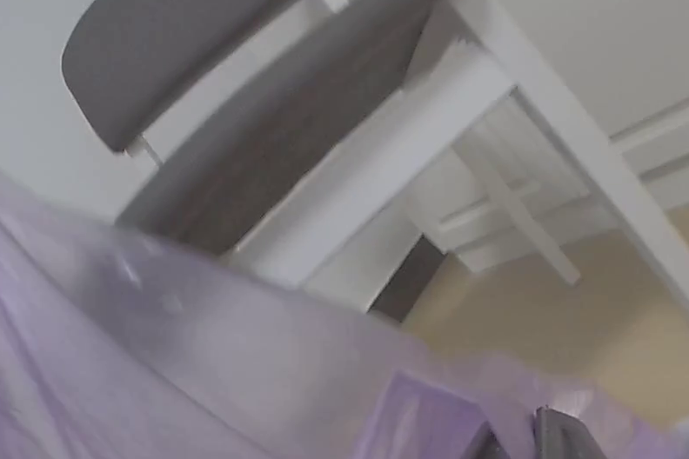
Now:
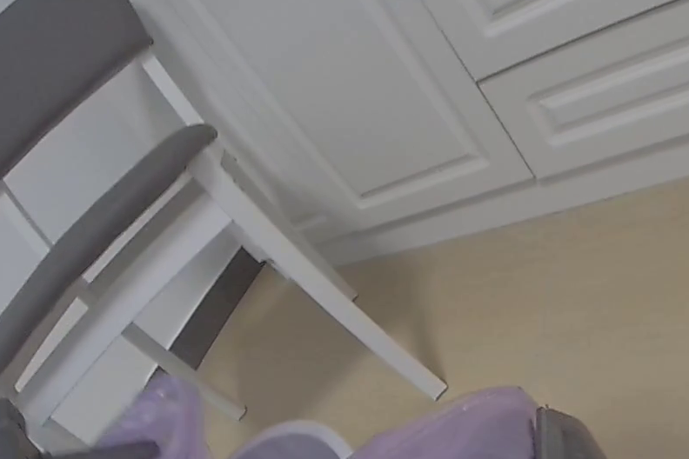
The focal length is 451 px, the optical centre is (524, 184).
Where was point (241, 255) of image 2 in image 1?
[417, 253]
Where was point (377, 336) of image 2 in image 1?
out of view
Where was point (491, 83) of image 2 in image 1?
out of view
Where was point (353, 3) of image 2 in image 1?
out of view
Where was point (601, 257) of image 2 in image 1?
out of view
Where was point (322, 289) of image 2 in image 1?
[641, 207]
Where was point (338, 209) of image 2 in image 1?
[558, 172]
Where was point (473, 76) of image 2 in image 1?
out of view
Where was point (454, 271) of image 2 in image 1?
out of view
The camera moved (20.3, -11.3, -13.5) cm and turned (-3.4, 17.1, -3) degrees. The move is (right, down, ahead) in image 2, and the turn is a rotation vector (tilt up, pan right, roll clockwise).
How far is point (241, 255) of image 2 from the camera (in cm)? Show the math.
In image 1: (417, 253)
Lens distortion: too large to triangulate
Depth ≈ 118.4 cm
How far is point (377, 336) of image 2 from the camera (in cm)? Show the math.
In image 1: out of view, so can't triangulate
Depth ≈ 50.1 cm
